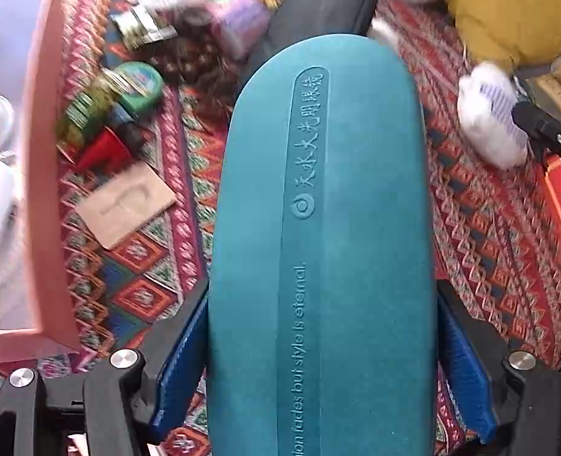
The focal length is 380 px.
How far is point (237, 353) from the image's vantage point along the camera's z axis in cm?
9.2

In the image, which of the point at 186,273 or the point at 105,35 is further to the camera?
the point at 105,35

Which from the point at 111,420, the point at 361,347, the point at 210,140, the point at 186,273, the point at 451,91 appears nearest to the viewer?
the point at 111,420

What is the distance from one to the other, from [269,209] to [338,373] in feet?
0.144

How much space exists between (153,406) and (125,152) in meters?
0.271

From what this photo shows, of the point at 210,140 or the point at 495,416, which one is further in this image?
the point at 210,140

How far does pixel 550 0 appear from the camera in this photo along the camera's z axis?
52.6 centimetres

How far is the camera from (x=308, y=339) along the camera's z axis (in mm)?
86

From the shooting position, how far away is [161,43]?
0.348 metres

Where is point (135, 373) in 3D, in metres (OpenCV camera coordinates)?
(-0.032, 0.032, 0.074)

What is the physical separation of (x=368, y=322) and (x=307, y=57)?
0.075 metres

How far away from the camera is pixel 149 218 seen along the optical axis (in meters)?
0.298

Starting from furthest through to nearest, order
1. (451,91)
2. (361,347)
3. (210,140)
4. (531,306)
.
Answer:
1. (451,91)
2. (531,306)
3. (210,140)
4. (361,347)

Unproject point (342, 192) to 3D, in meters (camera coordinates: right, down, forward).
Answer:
(0.015, -0.009, 0.091)

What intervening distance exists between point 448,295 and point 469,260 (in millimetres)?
358

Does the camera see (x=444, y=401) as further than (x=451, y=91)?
No

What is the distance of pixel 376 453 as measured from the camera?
0.255ft

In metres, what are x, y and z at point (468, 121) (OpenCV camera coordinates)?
(0.272, -0.152, 0.486)

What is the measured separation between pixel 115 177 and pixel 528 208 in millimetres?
559

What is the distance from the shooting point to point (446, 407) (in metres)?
0.323

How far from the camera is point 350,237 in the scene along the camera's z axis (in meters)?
0.088

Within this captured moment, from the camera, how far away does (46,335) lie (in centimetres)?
15.5

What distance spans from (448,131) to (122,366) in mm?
523
